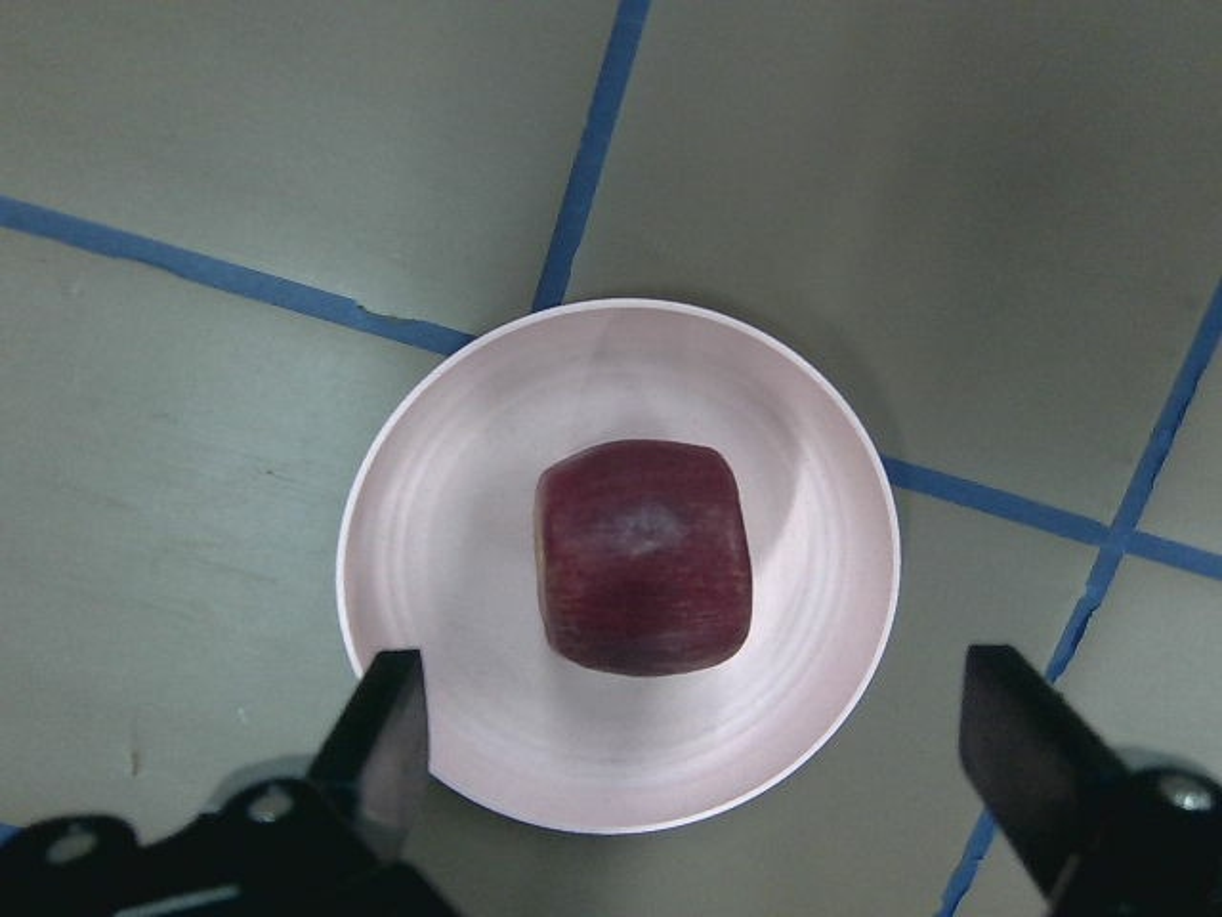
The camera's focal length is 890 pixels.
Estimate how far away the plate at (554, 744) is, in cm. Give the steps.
True span ≈ 19.4 cm
Edge pixels: (462, 351), (781, 777)
Span in pixels = √((781 − 462)² + (777 − 351)²) = 532 px
Distance from the camera = focal length × true span ÷ span in pixels = 890 × 19.4 ÷ 532 = 32.5 cm
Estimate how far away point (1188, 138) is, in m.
0.314
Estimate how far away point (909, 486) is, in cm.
33.7
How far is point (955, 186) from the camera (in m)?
0.313
